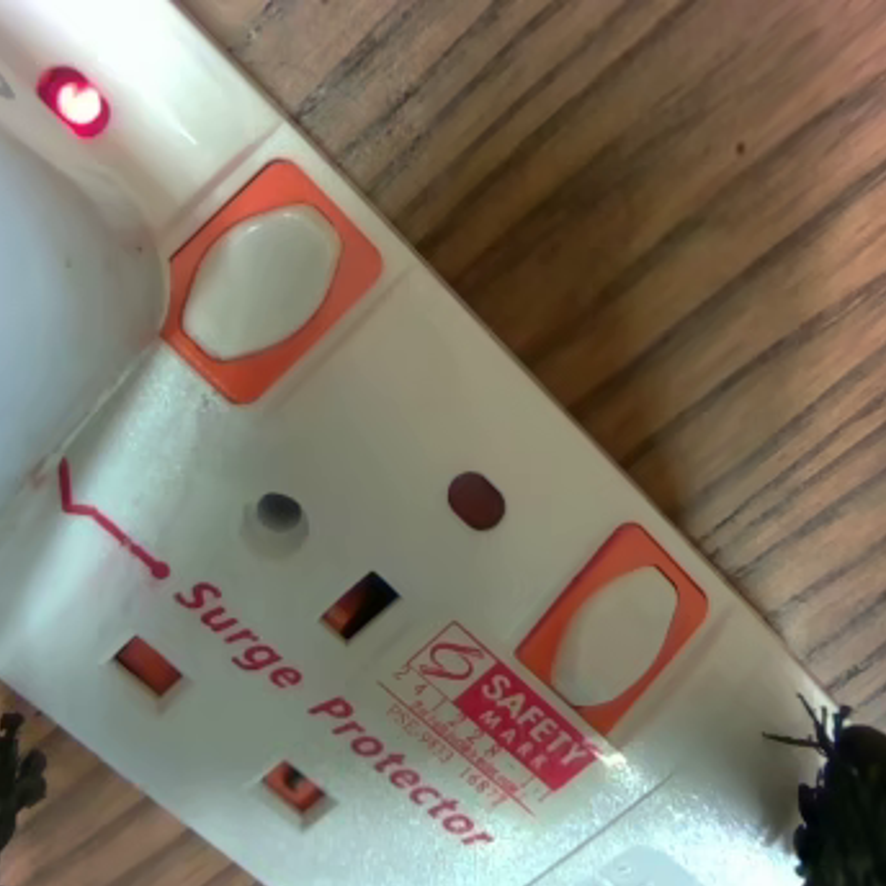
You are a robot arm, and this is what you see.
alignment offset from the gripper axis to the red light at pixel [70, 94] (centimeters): left 3.1, then up 7.0
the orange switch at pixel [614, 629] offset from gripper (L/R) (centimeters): right 2.2
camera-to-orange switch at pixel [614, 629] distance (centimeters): 9.4
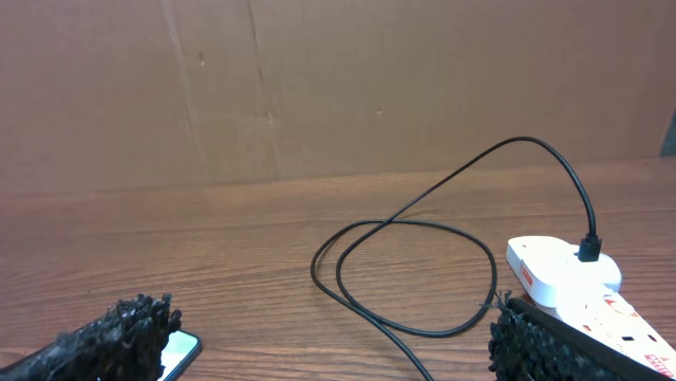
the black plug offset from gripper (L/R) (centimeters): right 20.4
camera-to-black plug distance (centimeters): 27.3
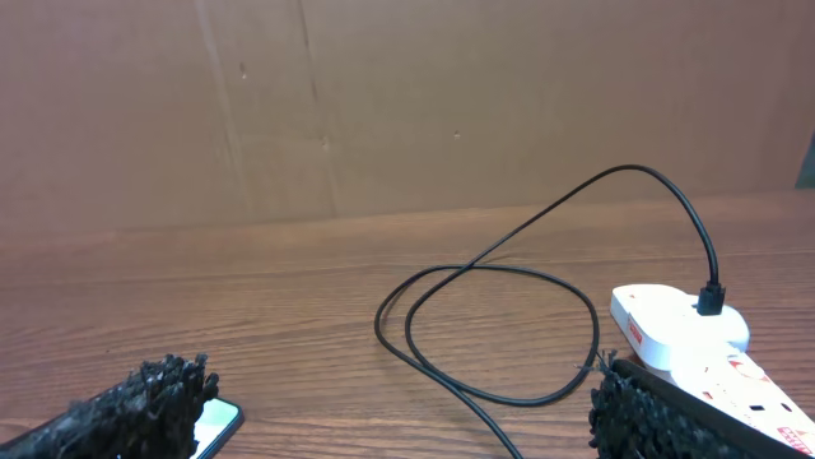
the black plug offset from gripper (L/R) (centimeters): right 20.4
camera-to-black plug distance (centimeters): 27.3
